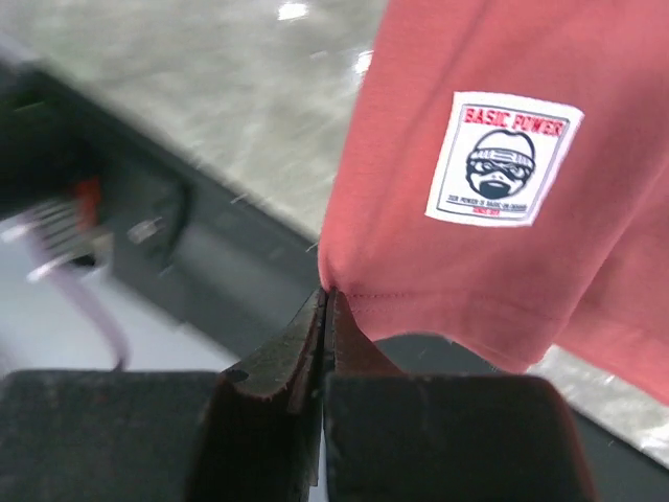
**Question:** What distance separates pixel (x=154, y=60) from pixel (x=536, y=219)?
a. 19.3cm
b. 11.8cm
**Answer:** a.

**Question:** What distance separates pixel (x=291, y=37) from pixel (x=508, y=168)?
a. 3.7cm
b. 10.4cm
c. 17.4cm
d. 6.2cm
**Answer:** b.

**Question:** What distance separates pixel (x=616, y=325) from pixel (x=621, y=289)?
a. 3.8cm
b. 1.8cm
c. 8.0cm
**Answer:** b.

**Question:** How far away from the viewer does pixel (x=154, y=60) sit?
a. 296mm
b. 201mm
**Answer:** b.

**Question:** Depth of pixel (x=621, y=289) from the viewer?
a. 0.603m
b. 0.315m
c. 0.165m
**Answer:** c.

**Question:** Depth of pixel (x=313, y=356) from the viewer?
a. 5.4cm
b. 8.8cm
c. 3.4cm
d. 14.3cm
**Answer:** b.

